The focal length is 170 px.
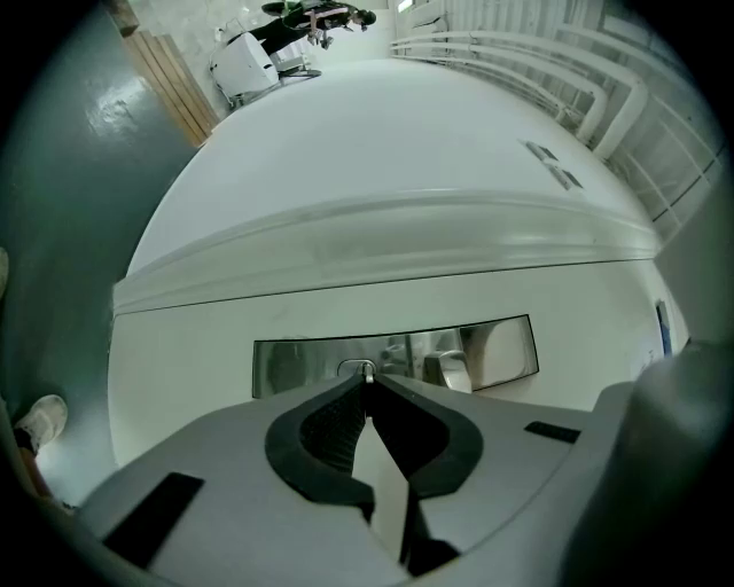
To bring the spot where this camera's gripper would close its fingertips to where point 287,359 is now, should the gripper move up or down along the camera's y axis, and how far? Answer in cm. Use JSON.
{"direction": "down", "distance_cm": 2.3}

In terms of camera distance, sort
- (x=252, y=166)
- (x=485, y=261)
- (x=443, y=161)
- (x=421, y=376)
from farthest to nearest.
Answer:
(x=252, y=166) > (x=443, y=161) > (x=485, y=261) > (x=421, y=376)

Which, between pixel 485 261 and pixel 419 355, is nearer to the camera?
pixel 419 355

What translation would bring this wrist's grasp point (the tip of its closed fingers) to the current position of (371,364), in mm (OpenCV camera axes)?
(-3, 19, 56)

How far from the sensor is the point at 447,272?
0.642ft

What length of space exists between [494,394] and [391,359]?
124 millimetres

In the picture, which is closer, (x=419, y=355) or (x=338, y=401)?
(x=338, y=401)

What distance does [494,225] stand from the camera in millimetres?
191

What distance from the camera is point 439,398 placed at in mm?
65

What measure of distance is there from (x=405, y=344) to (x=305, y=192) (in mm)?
253

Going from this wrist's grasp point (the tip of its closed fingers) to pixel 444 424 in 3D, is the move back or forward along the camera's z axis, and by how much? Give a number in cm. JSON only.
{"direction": "back", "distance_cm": 6.1}

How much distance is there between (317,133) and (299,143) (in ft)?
0.130

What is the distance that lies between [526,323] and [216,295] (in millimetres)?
427

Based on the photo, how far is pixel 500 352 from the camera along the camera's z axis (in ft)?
0.505

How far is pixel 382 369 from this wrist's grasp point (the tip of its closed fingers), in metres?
0.059

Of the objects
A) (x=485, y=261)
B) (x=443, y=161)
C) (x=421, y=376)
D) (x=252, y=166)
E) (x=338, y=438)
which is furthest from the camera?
(x=252, y=166)

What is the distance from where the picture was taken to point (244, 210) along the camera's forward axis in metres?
0.245

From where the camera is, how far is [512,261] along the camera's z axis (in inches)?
7.41

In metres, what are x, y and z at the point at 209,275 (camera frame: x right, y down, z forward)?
(-0.248, -0.025, 0.221)

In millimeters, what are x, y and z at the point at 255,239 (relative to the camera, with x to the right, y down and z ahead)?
(-156, -75, 217)

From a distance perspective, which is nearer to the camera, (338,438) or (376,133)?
(338,438)

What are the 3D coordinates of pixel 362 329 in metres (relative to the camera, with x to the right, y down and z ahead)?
(-0.003, 0.040, 0.183)

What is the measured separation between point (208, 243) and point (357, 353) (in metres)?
0.298

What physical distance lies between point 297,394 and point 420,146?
1.189 feet

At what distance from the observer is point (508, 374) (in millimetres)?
146

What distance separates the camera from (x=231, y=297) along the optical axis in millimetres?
217

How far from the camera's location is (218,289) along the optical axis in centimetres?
21.9
